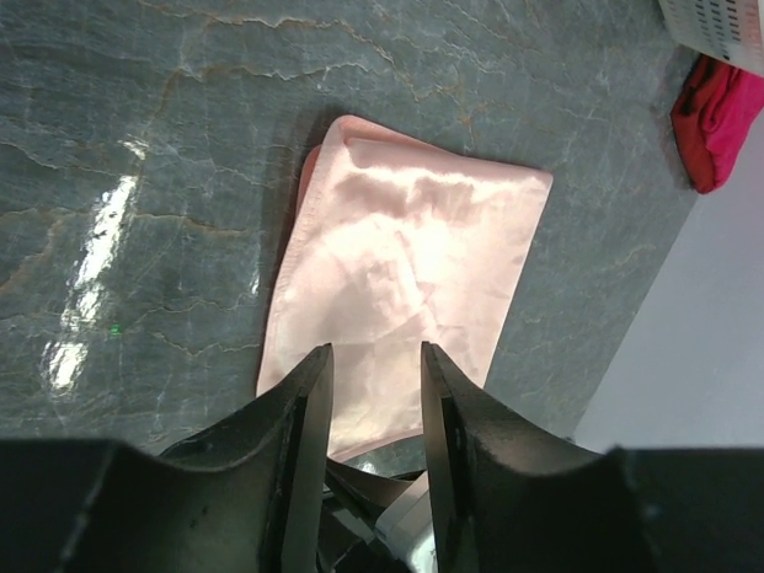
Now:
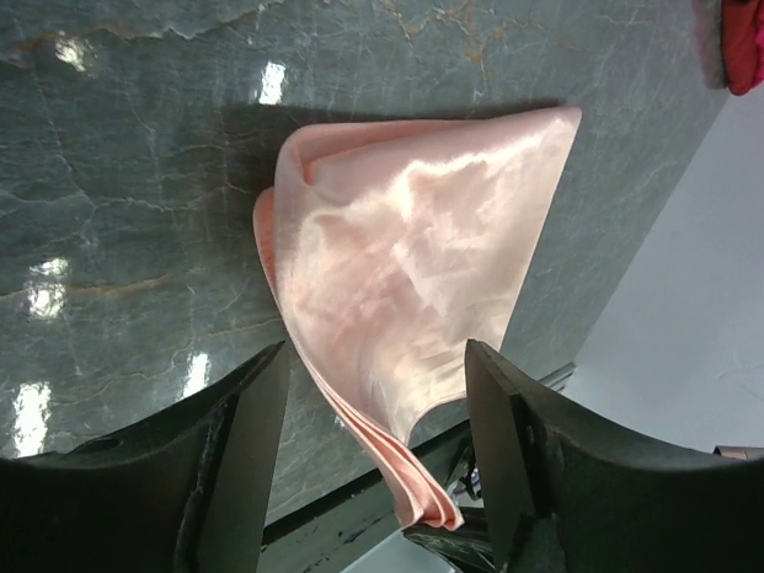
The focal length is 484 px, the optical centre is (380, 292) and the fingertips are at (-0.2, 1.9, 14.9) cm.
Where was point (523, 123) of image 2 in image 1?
[504, 170]
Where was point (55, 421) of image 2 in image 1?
[157, 322]
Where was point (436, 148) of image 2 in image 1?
[436, 161]
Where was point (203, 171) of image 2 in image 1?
[279, 163]
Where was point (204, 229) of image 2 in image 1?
[274, 203]
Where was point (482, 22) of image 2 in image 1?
[469, 99]
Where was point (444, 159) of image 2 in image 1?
[442, 171]
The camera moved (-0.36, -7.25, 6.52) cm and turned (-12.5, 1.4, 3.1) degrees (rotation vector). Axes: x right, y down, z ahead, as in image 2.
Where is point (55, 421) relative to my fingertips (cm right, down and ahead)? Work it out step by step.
In image 1: (157, 322)
Lens distortion: small
Without the rotation = (157, 322) rotated by (12.5, -1.4, -3.1) degrees = (140, 228)
Parallax in y = 228 − 421 = -193 px
Pixels from centre = 228 − 292 = -64 px
Depth = (focal length × move down − pixels from centre × move ahead) / parallax = (484 × (-7.25) − (-64) × 6.52) / (-193) = (-3509 − (-417.28)) / (-193) = -3091.72 / (-193) = 16.0 cm
Right of the camera ≈ -10.9 cm
Down from the camera ≈ 4.3 cm
From the fingertips = (right, down, depth) − fingertips = (-10.9, 4.3, 16.0) − (-0.2, 1.9, 14.9) = (-10.7, 2.4, 1.1) cm
Between the fingers? no
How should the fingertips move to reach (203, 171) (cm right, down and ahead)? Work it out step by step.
In image 1: (279, 163)
Lens distortion: small
Without the rotation = (279, 163) rotated by (12.5, -1.4, -3.1) degrees = (247, 47)
Parallax in y = 47 − 171 = -124 px
Pixels from centre = 47 − 292 = -245 px
Depth = (focal length × move down − pixels from centre × move ahead) / parallax = (484 × (-7.25) − (-245) × 6.52) / (-124) = (-3509 − (-1597.4)) / (-124) = -1911.6 / (-124) = 15.4 cm
Right of the camera = (x − centre x) × depth / focal length = (203 − 380) × 15.4 / 484 = -5.6 cm
Down from the camera = (y − centre y) × depth / focal length = (171 − 292) × 15.4 / 484 = -3.9 cm
From the fingertips = (right, down, depth) − fingertips = (-5.6, -3.9, 15.4) − (-0.2, 1.9, 14.9) = (-5.4, -5.8, 0.5) cm
Between the fingers? no
